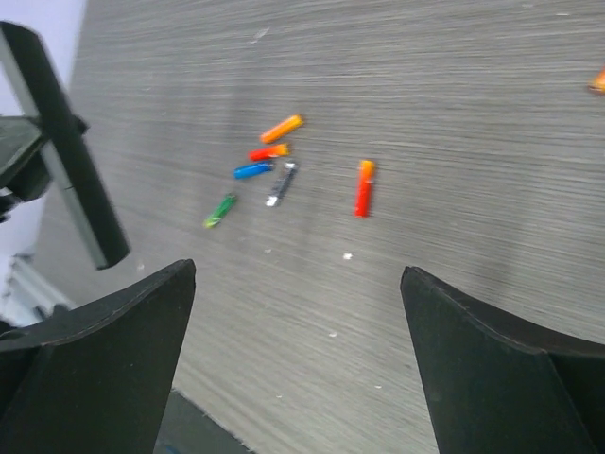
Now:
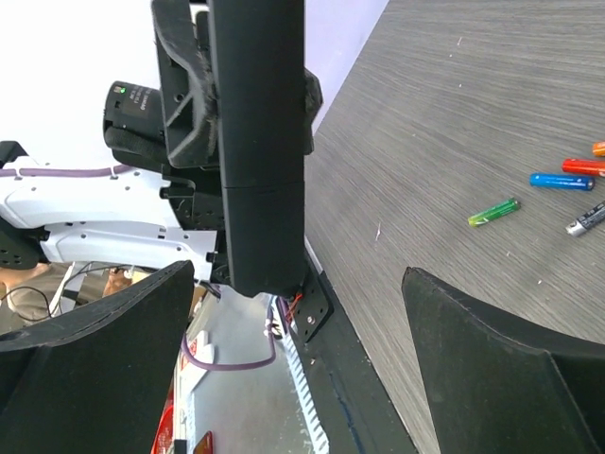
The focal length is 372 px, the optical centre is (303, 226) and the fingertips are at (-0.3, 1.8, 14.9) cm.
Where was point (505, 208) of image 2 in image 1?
[227, 204]
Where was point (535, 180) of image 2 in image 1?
[238, 174]
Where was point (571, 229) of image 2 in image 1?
[268, 202]
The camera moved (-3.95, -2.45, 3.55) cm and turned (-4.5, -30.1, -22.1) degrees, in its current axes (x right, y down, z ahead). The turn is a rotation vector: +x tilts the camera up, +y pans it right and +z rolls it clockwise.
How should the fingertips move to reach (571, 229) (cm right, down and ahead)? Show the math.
In image 1: (268, 202)
Lens distortion: small
Without the rotation = (268, 202) rotated by (4.5, 30.1, 22.1) degrees = (490, 197)
Disparity in x = 490 - 571 = -81 px
Pixels from centre = 490 - 303 = 187 px
Depth = (focal length * move right - pixels from centre * move ahead) / disparity = (372 * (-3.95) - 187 * 3.55) / (-81) = (-1469.4 - 663.85) / (-81) = -2133.25 / (-81) = 26.3 cm
Right of the camera: about 19.2 cm
Down from the camera: about 0.2 cm
Offset = (right, down, depth) - fingertips = (19.2, 0.2, 26.3) - (-0.3, 1.8, 14.9) = (19.5, -1.6, 11.4) cm
If I closed now, would that point be between the fingertips? no
